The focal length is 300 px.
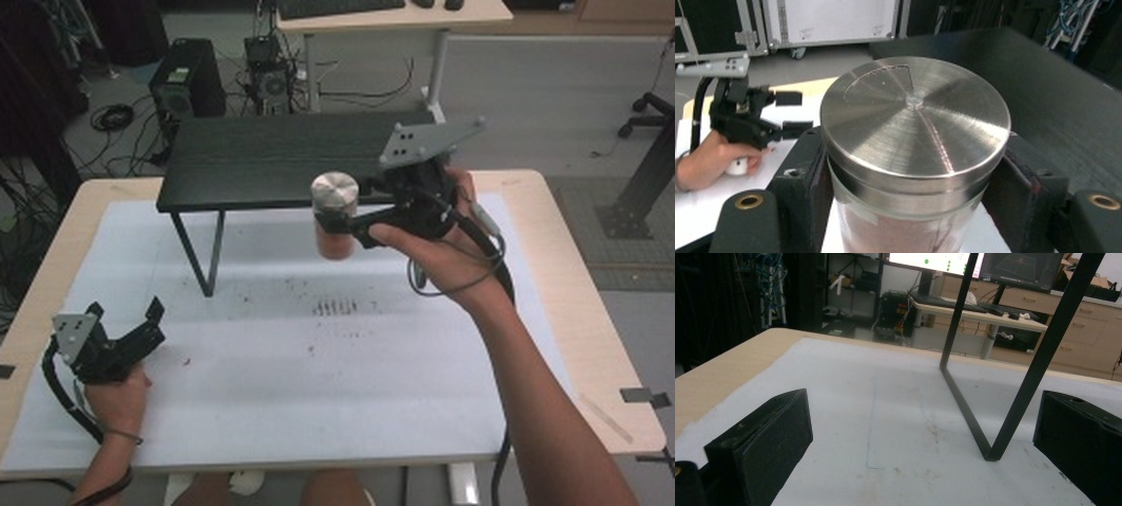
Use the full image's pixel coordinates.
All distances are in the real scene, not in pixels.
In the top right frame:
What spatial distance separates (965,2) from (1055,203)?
2.199 meters

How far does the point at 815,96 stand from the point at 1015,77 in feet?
1.360

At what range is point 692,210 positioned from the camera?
0.385 m

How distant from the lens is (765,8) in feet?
5.547

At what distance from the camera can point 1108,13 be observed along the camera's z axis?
208.7cm

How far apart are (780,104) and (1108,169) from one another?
0.409 meters

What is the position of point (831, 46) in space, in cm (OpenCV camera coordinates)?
(-48.5, -56.8, 214.3)

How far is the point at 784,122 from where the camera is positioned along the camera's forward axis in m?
0.378

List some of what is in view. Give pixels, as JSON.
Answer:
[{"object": "jar", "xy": [910, 242]}, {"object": "lid", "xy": [914, 119]}]

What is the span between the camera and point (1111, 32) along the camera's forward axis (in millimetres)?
2063

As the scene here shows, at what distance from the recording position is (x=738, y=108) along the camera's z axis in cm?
37.4

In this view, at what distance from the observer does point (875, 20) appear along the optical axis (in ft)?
6.701

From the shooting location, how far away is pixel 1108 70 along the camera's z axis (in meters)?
2.193

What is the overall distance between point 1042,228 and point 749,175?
0.450m

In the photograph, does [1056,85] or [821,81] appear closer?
[1056,85]

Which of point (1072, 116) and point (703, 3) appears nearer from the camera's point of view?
point (1072, 116)

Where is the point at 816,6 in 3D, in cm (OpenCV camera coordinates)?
(-49.7, -73.0, 181.6)

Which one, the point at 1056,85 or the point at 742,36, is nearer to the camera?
the point at 1056,85
